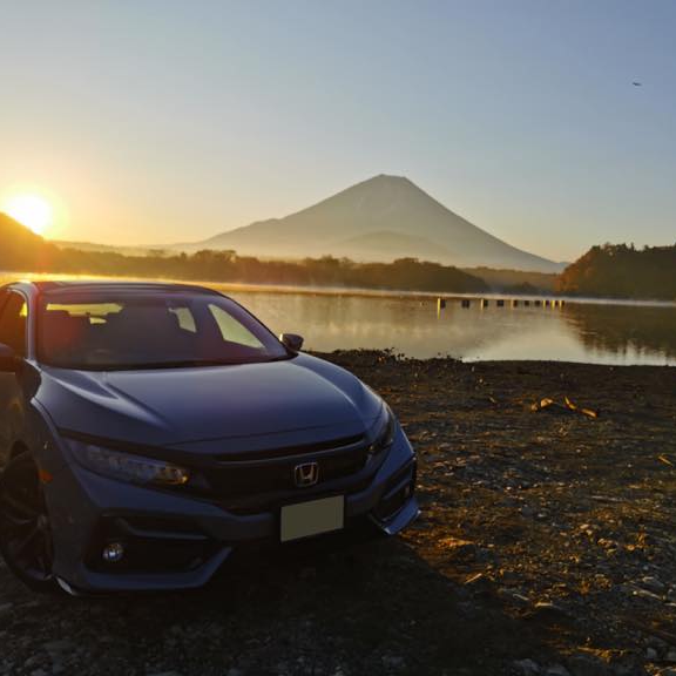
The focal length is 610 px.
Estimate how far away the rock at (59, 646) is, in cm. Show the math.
Endpoints: (43, 645), (75, 645)
Physical span ≈ 15.8 cm
Apparent span = 75 - 43 = 32 px
Distance from the camera = focal length · physical span / apparent span = 610 · 15.8 / 32 = 301.2 cm
